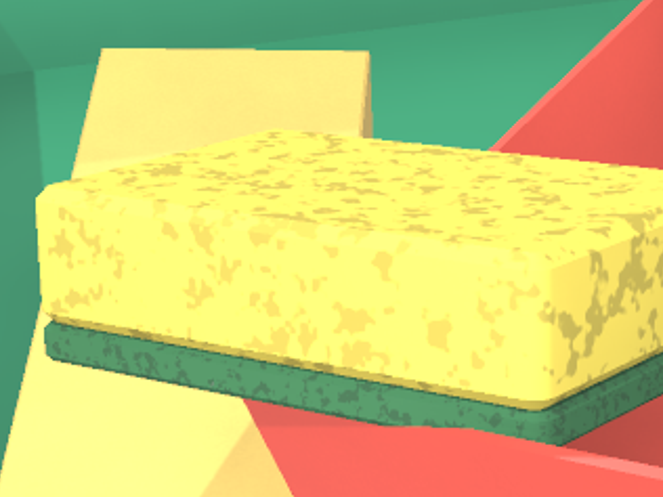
Find the depth of the sponge at column 399, row 279.
A. 0.302m B. 0.143m
A
Of the two, the spot at pixel column 647, row 412 and the spot at pixel column 282, row 36, which is closest to the camera?
A. the spot at pixel column 282, row 36 B. the spot at pixel column 647, row 412
B
How far is the spot at pixel column 345, row 133 from me, looking through this camera?
A. 0.997m B. 0.219m C. 0.467m D. 2.130m
C
Given the spot at pixel column 292, row 363 and the spot at pixel column 500, row 59, return the one farther from the camera.
A. the spot at pixel column 292, row 363 B. the spot at pixel column 500, row 59
B
Please compare the spot at pixel column 554, row 122 and the spot at pixel column 414, row 401 and say which is nearer to the camera.
A. the spot at pixel column 554, row 122 B. the spot at pixel column 414, row 401
B
